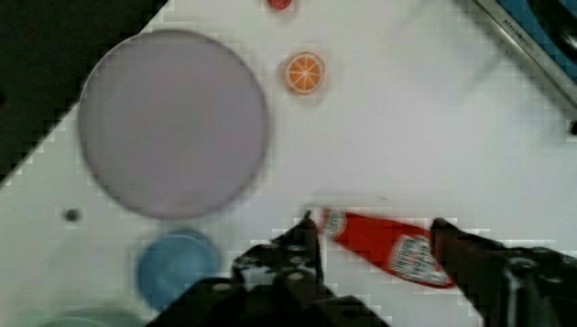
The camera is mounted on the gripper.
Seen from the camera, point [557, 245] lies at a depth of 577 millimeters.
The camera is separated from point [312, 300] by 92 millimeters.
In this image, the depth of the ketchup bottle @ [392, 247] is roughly 553 millimeters.
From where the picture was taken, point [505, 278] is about 119 millimeters away.
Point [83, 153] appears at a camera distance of 546 millimeters.
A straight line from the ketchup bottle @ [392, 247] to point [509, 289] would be 447 millimeters long.
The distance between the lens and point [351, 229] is 562 millimeters.
